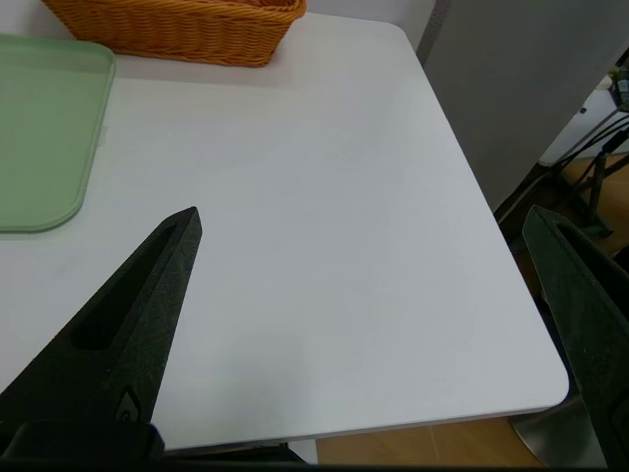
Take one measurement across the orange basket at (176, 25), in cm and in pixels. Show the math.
True span ≈ 23.7 cm
Edges: (72, 33), (285, 33)
Span in pixels = 285 − 72 = 213 px
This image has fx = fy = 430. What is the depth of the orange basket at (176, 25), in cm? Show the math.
Depth = focal length × true span / span in pixels = 430 × 23.7 / 213 = 47.8 cm
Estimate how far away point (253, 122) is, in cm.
47.0
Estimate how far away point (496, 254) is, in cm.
42.1
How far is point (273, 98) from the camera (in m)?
0.503
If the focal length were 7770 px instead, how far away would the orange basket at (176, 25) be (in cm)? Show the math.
Depth = focal length × true span / span in pixels = 7770 × 23.7 / 213 = 864.5 cm
